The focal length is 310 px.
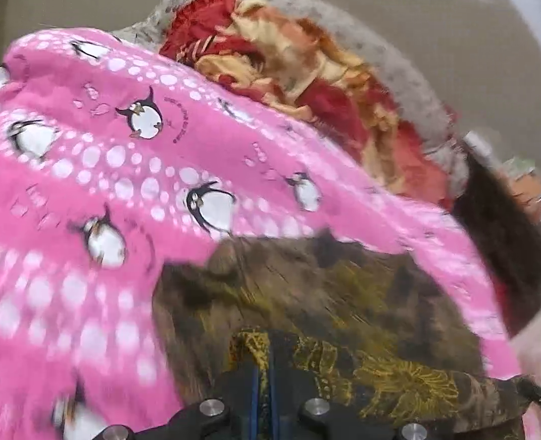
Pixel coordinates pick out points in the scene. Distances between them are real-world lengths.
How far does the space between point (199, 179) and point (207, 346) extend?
15.8cm

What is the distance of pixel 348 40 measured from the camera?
2.813 feet

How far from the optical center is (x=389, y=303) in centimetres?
32.3

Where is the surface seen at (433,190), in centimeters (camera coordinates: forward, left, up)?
(95.8, -55.5, 11.6)

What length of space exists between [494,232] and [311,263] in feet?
4.11

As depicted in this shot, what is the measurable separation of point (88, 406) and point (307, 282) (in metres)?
0.21

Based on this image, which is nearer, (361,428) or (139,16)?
(361,428)

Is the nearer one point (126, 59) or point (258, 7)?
point (126, 59)

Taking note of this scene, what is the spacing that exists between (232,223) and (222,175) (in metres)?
0.05

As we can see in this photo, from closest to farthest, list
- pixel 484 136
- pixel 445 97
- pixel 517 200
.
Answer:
pixel 517 200 < pixel 445 97 < pixel 484 136

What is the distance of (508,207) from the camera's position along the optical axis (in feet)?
3.55

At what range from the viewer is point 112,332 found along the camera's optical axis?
167mm

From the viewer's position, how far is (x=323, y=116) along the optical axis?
0.77 metres

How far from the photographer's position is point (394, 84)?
3.075ft

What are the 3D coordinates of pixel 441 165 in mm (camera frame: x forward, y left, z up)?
(1093, -674, 235)

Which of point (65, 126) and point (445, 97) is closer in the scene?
point (65, 126)

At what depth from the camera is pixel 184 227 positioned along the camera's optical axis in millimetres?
265

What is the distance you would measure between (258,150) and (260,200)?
0.05m

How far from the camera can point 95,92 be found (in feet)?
0.84

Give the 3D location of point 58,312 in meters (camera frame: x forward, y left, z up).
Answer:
(0.152, 0.130, -0.052)

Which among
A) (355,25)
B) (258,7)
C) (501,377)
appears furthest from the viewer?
(355,25)

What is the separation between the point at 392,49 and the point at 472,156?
745mm

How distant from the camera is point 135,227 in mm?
233
